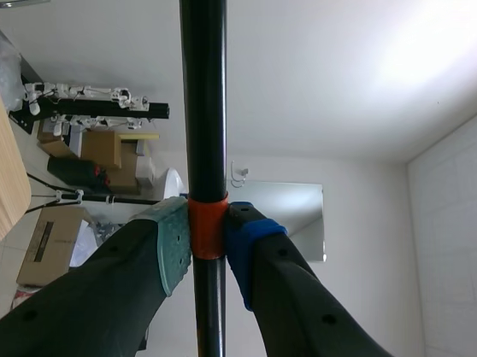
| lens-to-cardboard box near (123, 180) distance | 232 centimetres |
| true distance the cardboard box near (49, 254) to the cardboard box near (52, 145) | 64 centimetres |
